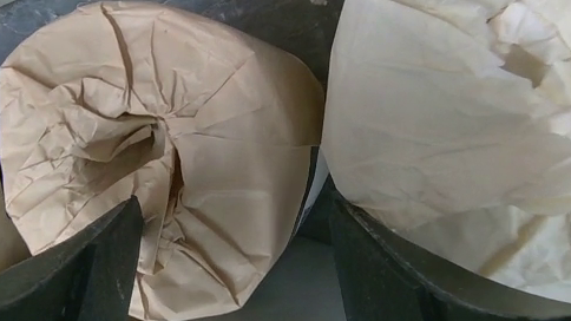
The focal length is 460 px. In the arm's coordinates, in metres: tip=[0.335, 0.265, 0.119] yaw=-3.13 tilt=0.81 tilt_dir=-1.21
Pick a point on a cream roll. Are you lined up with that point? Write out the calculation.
Cream roll: pixel (468, 99)
Going straight down, the gripper lands at: (236, 211)
Error right in the picture ≈ 0.064 m
Error up in the picture ≈ 0.036 m
Picture right, in the arm's axes = (cos(yaw), sin(yaw)) = (cos(-3.13), sin(-3.13)) = (-1.000, -0.012)
Picture up, in the arm's axes = (-sin(yaw), cos(yaw)) = (0.012, -1.000)
Move = error right × picture right + error up × picture up = 0.064 × (-1.000, -0.012) + 0.036 × (0.012, -1.000) = (-0.064, -0.037) m
Target = tip + move = (0.335, 0.265) + (-0.064, -0.037) = (0.271, 0.228) m
Length of the move = √((-0.064)² + (-0.037)²) = 0.074 m
Lined up (within 0.02 m)? 0.074 ≥ 0.02, so no
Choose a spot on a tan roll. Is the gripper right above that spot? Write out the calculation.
Tan roll: pixel (162, 195)
Going straight down, the gripper lands at: (236, 211)
Error right in the picture ≈ -0.021 m
Error up in the picture ≈ 0.005 m
Picture right, in the arm's axes = (cos(yaw), sin(yaw)) = (cos(-3.13), sin(-3.13)) = (-1.000, -0.012)
Picture up, in the arm's axes = (-sin(yaw), cos(yaw)) = (0.012, -1.000)
Move = error right × picture right + error up × picture up = -0.021 × (-1.000, -0.012) + 0.005 × (0.012, -1.000) = (0.021, -0.005) m
Target = tip + move = (0.335, 0.265) + (0.021, -0.005) = (0.356, 0.260) m
Length of the move = √(0.021² + (-0.005)²) = 0.022 m
Lined up (within 0.02 m)? 0.022 ≥ 0.02, so no
